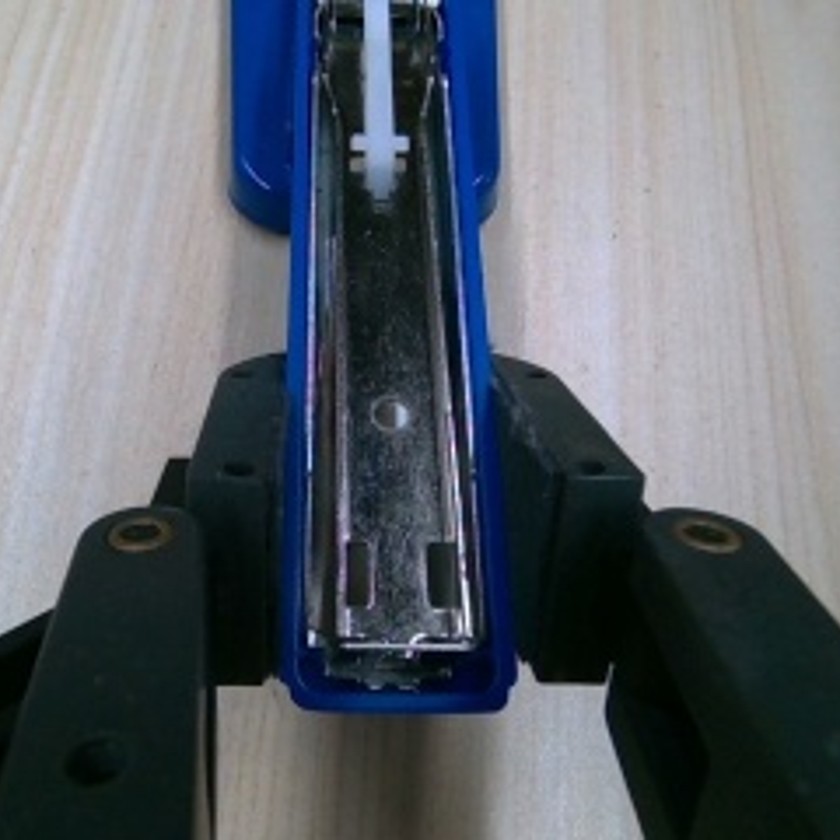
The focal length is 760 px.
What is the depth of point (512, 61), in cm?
15.8
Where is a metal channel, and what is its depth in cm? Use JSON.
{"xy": [390, 558], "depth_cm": 8.6}
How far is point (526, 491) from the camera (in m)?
0.08
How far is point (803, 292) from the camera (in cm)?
14.0
